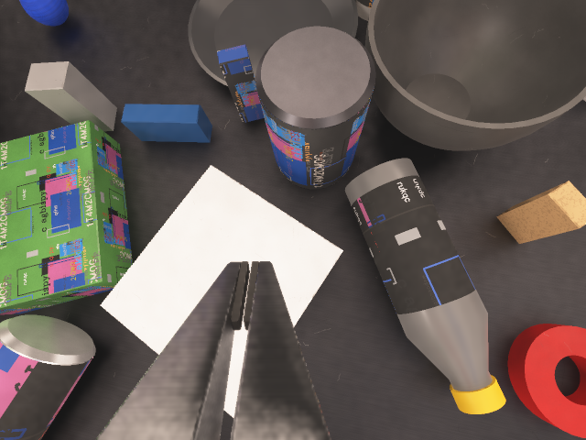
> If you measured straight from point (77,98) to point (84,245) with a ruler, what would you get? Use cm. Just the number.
13.1
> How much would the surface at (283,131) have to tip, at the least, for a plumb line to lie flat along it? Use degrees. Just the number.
0
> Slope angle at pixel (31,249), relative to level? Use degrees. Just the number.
0
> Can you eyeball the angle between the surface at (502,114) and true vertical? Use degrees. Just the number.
45
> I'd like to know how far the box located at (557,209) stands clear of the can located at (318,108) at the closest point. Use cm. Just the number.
13.3
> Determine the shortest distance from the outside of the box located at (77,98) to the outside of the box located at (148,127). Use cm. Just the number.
3.3
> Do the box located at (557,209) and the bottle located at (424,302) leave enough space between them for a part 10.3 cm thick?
no
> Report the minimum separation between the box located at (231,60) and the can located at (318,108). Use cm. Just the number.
2.7
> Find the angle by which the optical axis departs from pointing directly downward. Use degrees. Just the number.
15
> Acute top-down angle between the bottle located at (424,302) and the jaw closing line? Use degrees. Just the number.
71
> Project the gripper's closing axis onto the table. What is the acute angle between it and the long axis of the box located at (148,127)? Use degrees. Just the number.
4
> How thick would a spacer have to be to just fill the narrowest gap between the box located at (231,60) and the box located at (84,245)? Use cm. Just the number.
12.6
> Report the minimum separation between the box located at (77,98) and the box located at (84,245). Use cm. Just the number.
1.7
